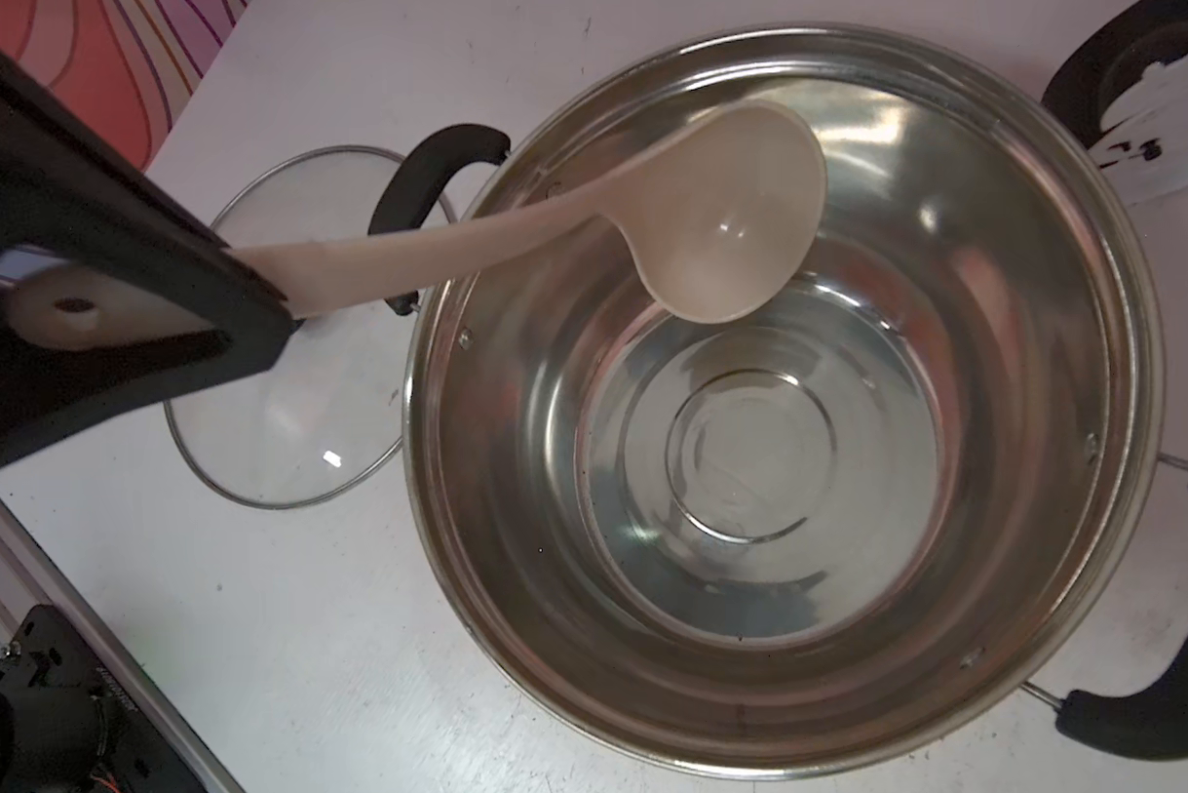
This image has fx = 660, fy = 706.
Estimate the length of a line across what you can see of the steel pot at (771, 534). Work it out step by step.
Real span ≈ 25.5 cm
Edge pixels: (614, 745), (958, 57)
Span in the image = sqrt((958 - 614)^2 + (745 - 57)^2) = 769 px
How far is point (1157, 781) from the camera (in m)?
0.27
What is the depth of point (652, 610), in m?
0.35
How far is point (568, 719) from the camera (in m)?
0.23
